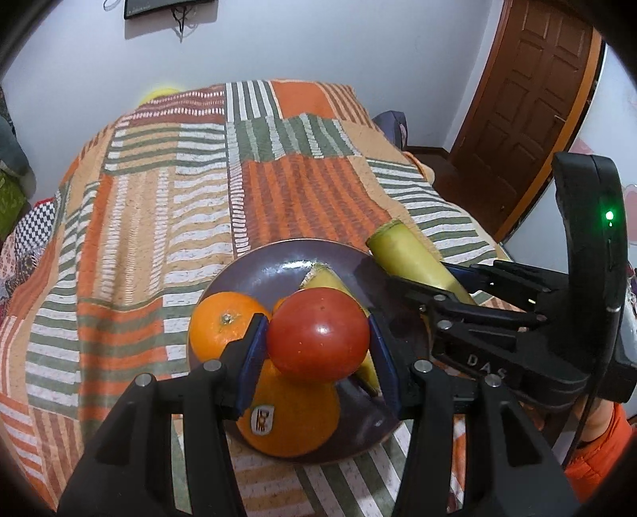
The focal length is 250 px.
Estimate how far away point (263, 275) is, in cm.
21.6
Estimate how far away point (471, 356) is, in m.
0.081
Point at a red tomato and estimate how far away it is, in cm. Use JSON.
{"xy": [319, 331], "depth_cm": 9.7}
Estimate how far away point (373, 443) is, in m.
0.131
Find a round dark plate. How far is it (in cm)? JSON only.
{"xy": [268, 273], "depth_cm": 21.8}
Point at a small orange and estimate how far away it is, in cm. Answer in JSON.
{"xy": [219, 320], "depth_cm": 14.8}
